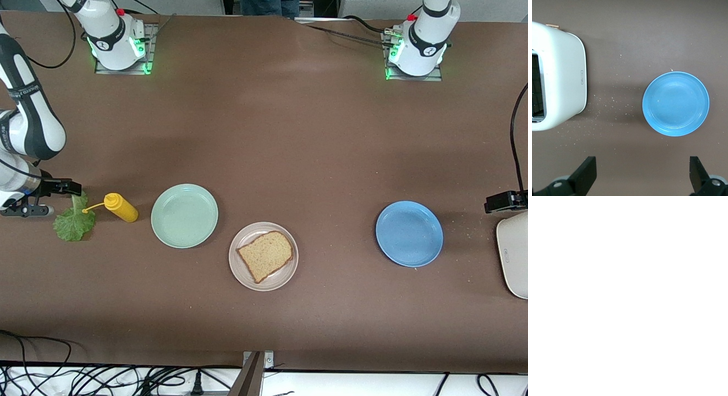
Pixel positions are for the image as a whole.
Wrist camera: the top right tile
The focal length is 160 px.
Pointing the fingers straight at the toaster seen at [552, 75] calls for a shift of 189 mm to the left and 96 mm up.
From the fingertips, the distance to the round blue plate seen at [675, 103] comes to 335 mm.
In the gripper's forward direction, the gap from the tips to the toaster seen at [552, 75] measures 153 mm.
